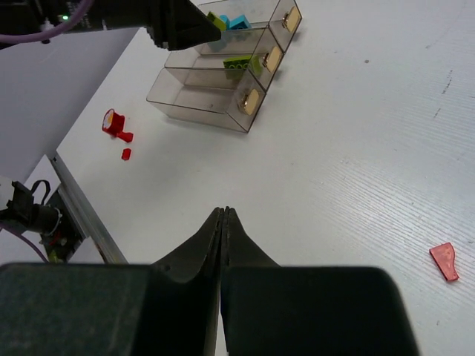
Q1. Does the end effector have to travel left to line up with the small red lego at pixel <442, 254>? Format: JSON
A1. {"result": false}

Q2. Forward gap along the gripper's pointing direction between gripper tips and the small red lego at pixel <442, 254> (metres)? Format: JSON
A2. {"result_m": 0.040}

